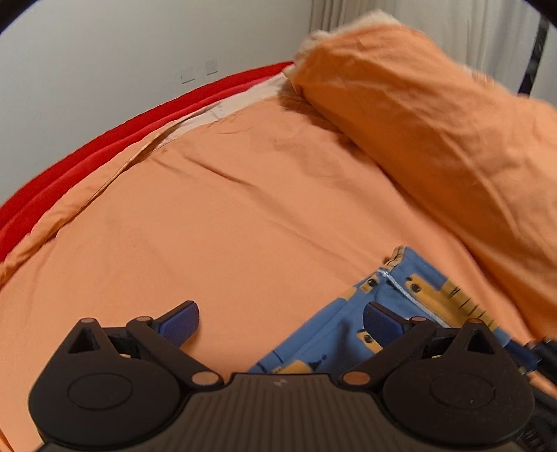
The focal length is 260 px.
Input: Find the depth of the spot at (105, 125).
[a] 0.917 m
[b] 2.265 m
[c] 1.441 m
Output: a
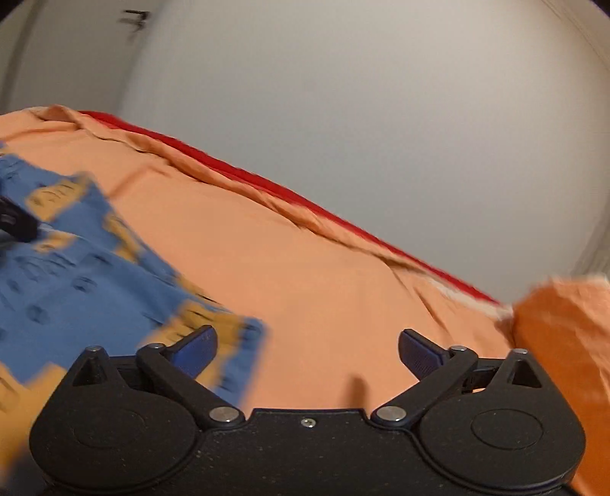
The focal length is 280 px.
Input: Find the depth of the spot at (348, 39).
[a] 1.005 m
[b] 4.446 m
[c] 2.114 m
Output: a
